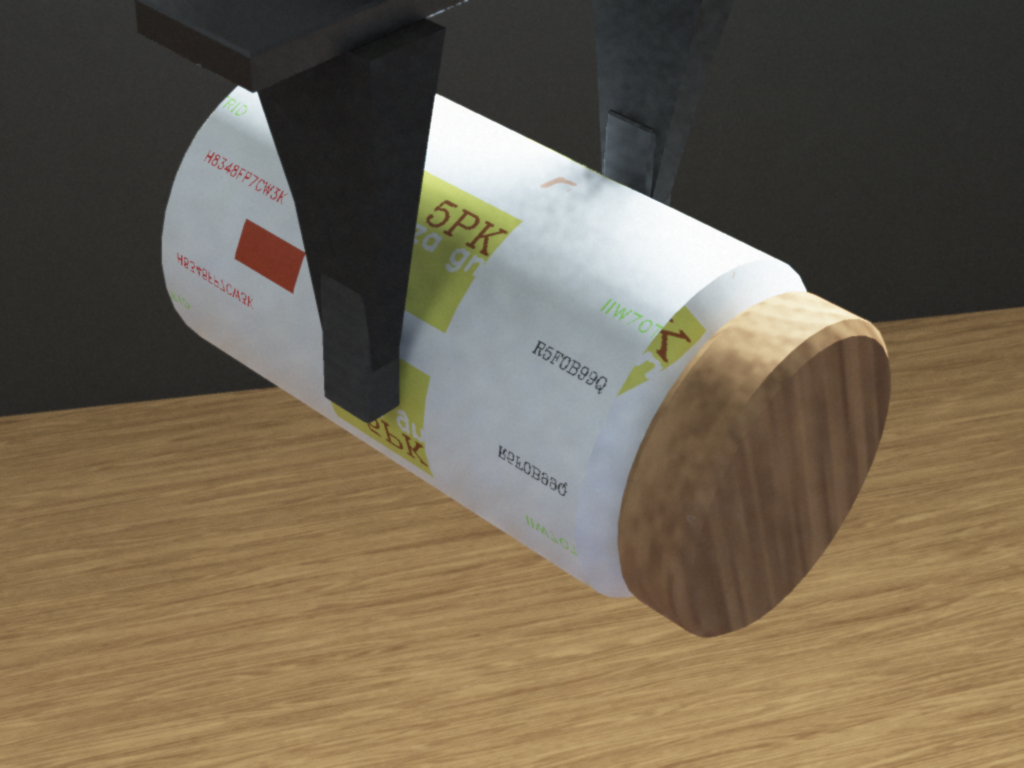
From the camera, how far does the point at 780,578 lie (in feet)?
1.01

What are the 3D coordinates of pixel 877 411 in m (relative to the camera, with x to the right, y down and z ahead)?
(0.062, 0.005, 0.309)

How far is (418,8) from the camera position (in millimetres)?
256

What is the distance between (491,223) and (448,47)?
240.2cm

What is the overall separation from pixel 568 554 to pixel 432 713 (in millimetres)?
1807

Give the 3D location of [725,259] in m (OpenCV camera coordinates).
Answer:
(0.034, -0.020, 0.292)

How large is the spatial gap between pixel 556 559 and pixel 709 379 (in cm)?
4.5

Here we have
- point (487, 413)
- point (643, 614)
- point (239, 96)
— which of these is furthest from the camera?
point (643, 614)

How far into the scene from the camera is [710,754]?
198.8 centimetres

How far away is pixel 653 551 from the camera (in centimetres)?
28.2

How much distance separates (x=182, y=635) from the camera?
2220 millimetres

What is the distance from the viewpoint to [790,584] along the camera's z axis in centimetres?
31.4

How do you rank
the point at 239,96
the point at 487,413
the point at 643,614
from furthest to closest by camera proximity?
the point at 643,614
the point at 239,96
the point at 487,413

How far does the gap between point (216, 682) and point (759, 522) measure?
1.91 meters

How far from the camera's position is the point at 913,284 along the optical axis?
9.797 feet

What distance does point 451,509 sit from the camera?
97.70 inches

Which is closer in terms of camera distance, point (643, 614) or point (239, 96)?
point (239, 96)

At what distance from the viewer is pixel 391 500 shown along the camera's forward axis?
2508 mm

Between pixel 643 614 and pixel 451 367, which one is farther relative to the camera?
pixel 643 614

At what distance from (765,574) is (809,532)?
1.2 cm

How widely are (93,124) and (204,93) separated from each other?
16.4 centimetres

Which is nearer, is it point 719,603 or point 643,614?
point 719,603

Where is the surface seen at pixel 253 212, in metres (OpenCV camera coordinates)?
(-0.046, -0.031, 0.323)
